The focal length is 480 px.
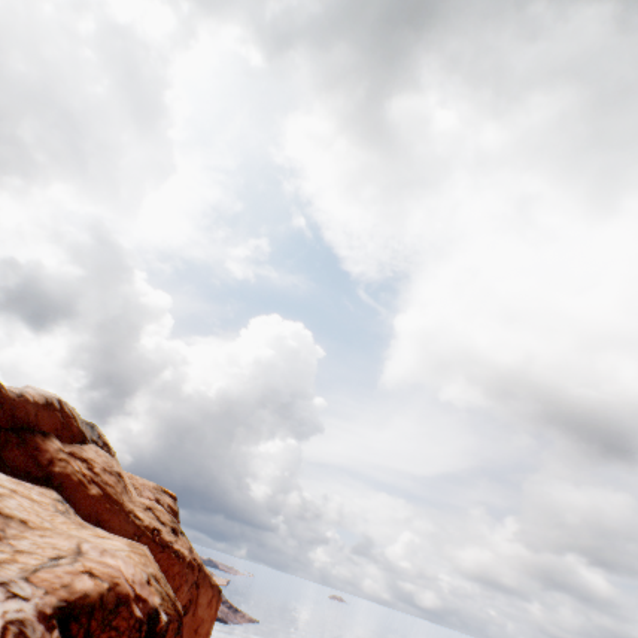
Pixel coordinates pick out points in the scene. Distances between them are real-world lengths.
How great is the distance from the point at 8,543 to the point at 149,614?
5986 mm

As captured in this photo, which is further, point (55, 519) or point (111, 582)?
point (55, 519)

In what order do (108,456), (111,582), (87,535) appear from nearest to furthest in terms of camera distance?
(111,582) < (87,535) < (108,456)

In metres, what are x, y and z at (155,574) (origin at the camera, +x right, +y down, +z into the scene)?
(-7.52, 11.80, 20.23)

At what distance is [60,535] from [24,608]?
5.71 m

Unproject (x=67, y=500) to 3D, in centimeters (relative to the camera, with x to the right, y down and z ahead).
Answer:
(-1496, 1090, 2629)

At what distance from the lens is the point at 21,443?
25728mm

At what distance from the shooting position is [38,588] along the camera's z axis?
14.6 m

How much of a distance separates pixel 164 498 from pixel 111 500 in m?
17.0

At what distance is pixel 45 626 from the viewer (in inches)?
520

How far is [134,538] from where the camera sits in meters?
29.1

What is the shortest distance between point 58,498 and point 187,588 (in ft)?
41.4

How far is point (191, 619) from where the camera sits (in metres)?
34.5

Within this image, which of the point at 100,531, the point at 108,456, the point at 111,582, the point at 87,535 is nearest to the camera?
the point at 111,582

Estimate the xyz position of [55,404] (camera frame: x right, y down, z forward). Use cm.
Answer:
(-1778, 598, 3037)

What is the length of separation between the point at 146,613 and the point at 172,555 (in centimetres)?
1488

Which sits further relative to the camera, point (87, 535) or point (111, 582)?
point (87, 535)

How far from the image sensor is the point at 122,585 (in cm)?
1652

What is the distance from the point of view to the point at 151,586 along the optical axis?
744 inches

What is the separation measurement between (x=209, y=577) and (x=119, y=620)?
82.3 feet

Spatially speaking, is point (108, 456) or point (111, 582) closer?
point (111, 582)

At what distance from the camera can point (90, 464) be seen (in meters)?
29.6

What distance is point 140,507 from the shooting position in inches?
1290
